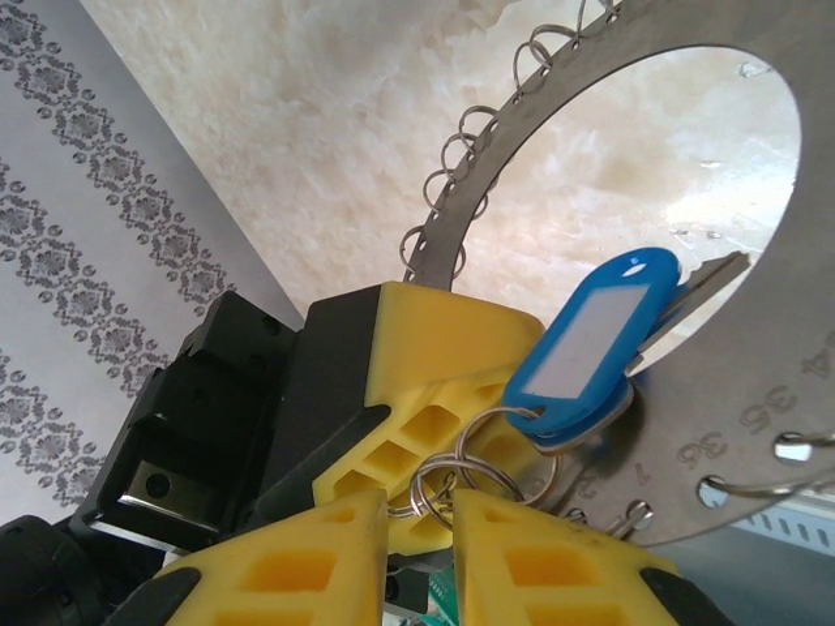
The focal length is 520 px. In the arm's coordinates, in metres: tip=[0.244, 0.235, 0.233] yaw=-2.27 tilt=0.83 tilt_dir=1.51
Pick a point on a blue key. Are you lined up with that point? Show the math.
Blue key: at (594, 347)
Going straight down, the gripper lands at: (503, 416)
Gap right in the image ≈ 0.008 m
Gap up in the image ≈ 0.024 m
Image right, in the arm's axes = (cos(yaw), sin(yaw)) = (cos(-2.27), sin(-2.27)) = (-0.644, -0.765)
Image up, in the arm's axes = (-sin(yaw), cos(yaw)) = (0.765, -0.644)
Move = gap right × image right + gap up × image up = 0.008 × (-0.644, -0.765) + 0.024 × (0.765, -0.644) = (0.013, -0.022) m
Goal = tip + move = (0.244, 0.235) + (0.013, -0.022) = (0.257, 0.213) m
Distance to move = √(0.013² + (-0.022)²) = 0.026 m
Lined up (within 0.02 m)? 0.026 ≥ 0.02, so no
